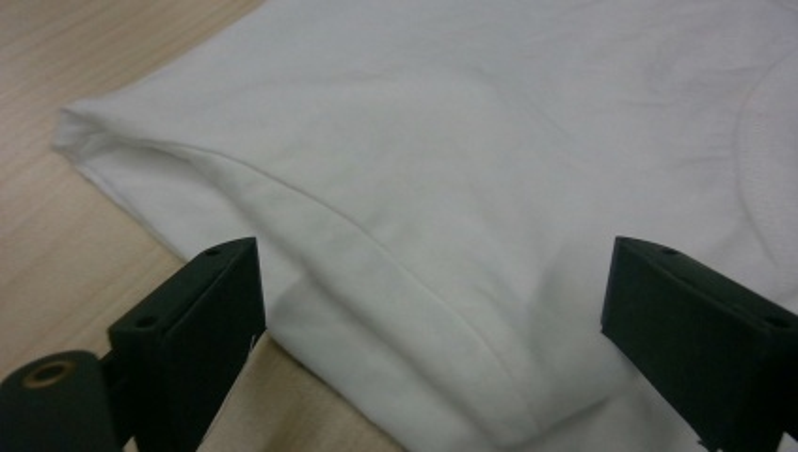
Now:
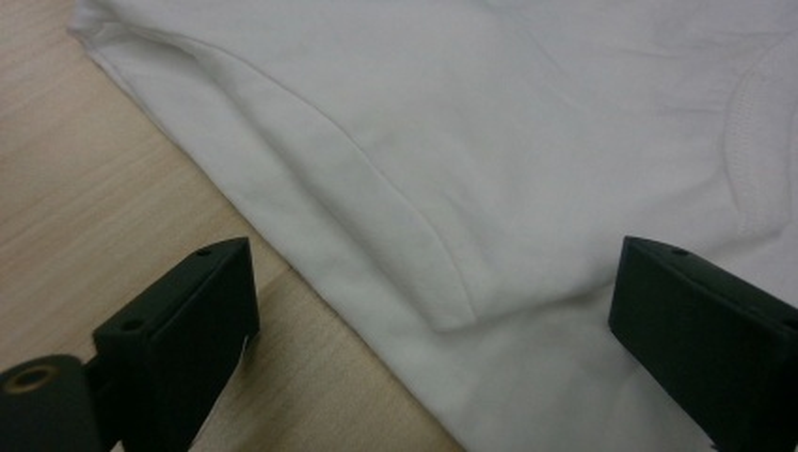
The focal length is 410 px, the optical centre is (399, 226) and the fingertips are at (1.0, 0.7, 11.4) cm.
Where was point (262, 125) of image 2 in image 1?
[275, 231]
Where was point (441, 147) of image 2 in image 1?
[462, 228]
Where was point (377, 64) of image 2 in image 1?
[382, 151]
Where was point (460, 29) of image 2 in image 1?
[458, 101]
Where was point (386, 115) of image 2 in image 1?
[401, 203]
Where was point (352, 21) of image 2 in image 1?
[349, 107]
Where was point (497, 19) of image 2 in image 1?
[495, 88]
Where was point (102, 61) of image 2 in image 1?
[91, 174]
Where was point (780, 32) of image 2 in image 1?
[763, 66]
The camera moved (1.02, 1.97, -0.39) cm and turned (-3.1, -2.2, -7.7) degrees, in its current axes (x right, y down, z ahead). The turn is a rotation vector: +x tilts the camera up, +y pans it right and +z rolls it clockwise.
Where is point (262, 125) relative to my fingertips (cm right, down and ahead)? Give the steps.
Same point in image 1: (275, 231)
Lens distortion: small
With the camera's turn undone = (275, 231) rotated by (3.1, 2.2, 7.7) degrees = (294, 193)
Disparity in y = 193 - 125 = 68 px
Pixels from centre = 193 - 226 = -33 px
Depth = (focal length × move down - pixels from centre × move ahead) / disparity = (410 × 1.97 - (-33) × (-0.39)) / 68 = (807.7 - 12.87) / 68 = 794.83 / 68 = 11.7 cm
Right of the camera = (x - centre x) × depth / focal length = (262 - 399) × 11.7 / 410 = -3.9 cm
Down from the camera = (y - centre y) × depth / focal length = (125 - 226) × 11.7 / 410 = -2.9 cm
Offset = (right, down, depth) - fingertips = (-3.9, -2.9, 11.7) - (1.0, 0.7, 11.4) = (-4.9, -3.6, 0.3) cm
Between the fingers? no
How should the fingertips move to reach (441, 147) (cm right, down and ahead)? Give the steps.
Same point in image 1: (462, 228)
Lens distortion: small
With the camera's turn undone = (462, 228) rotated by (3.1, 2.2, 7.7) degrees = (479, 215)
Disparity in y = 215 - 147 = 68 px
Pixels from centre = 215 - 226 = -11 px
Depth = (focal length × move down - pixels from centre × move ahead) / disparity = (410 × 1.97 - (-11) × (-0.39)) / 68 = (807.7 - 4.29) / 68 = 803.41 / 68 = 11.8 cm
Right of the camera = (x - centre x) × depth / focal length = (441 - 399) × 11.8 / 410 = 1.2 cm
Down from the camera = (y - centre y) × depth / focal length = (147 - 226) × 11.8 / 410 = -2.3 cm
Offset = (right, down, depth) - fingertips = (1.2, -2.3, 11.8) - (1.0, 0.7, 11.4) = (0.2, -3.0, 0.4) cm
Between the fingers? no
